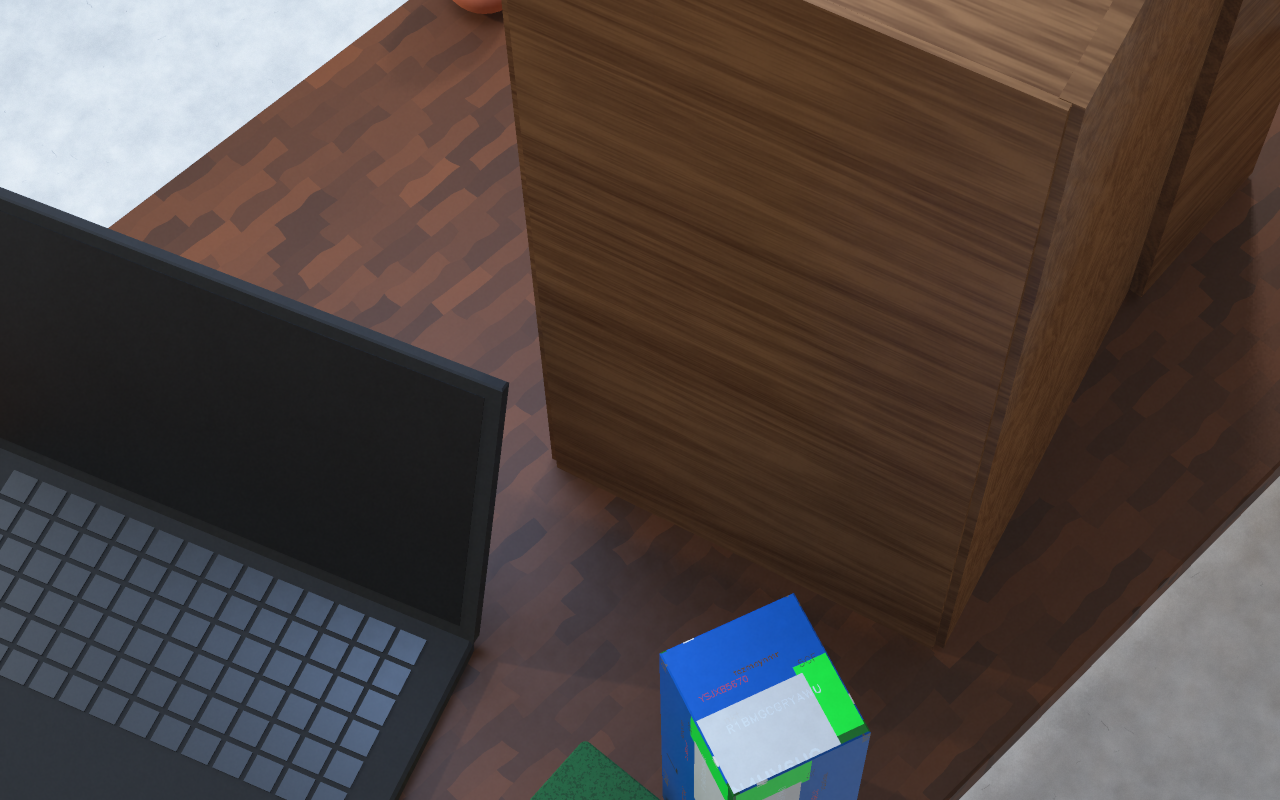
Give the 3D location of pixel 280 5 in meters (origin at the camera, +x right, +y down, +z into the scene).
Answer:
(-0.386, -0.423, 2.473)

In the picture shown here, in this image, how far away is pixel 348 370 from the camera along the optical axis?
116.8cm

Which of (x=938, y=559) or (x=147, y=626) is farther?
(x=147, y=626)

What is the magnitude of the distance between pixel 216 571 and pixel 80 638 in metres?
0.08

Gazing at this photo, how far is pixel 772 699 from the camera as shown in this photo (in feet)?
3.41

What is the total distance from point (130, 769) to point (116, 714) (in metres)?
0.03

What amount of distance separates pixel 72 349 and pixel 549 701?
0.32m

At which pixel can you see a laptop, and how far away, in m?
(223,530), 1.290 m

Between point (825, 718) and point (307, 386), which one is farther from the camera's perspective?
point (307, 386)

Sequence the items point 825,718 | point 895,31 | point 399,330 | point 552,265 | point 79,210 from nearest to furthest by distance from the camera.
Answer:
point 895,31 < point 825,718 < point 552,265 < point 399,330 < point 79,210

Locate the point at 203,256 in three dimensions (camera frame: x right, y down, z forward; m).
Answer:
(-0.265, -0.087, 1.398)

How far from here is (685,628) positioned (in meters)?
1.28

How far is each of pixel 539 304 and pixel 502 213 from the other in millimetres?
247

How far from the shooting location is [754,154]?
948mm

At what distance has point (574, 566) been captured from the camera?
1297 mm

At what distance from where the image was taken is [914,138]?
0.88 meters

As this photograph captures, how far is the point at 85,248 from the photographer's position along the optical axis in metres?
1.19

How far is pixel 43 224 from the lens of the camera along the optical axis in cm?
119.3
